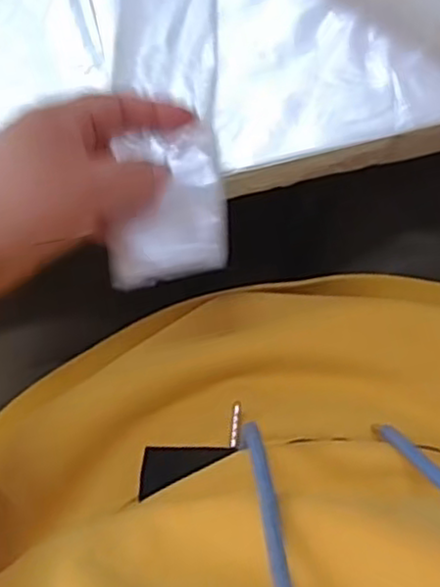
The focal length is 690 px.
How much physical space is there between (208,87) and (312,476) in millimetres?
212

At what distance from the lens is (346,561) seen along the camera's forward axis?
0.786ft

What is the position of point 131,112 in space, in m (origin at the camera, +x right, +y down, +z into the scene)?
(-0.046, -0.096, 0.353)

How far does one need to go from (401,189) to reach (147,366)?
0.23 meters

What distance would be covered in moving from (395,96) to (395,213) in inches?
4.85

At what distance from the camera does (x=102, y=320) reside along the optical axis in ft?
1.68

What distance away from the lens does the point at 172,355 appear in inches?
16.42

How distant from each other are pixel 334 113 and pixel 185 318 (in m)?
0.16

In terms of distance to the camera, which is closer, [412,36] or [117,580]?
[117,580]

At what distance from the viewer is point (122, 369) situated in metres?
0.42

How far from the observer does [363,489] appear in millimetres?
304

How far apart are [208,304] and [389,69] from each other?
0.597 ft

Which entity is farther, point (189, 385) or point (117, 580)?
point (189, 385)

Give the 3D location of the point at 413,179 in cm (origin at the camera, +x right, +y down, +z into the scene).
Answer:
(14.2, -8.4, 49.5)

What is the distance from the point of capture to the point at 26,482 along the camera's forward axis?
380mm

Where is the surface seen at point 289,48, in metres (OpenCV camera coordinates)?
(0.042, -0.147, 0.395)

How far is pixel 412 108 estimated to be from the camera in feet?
1.26

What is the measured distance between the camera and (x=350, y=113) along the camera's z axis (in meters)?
0.39

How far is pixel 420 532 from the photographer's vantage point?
0.24m

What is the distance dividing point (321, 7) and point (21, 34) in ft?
0.60
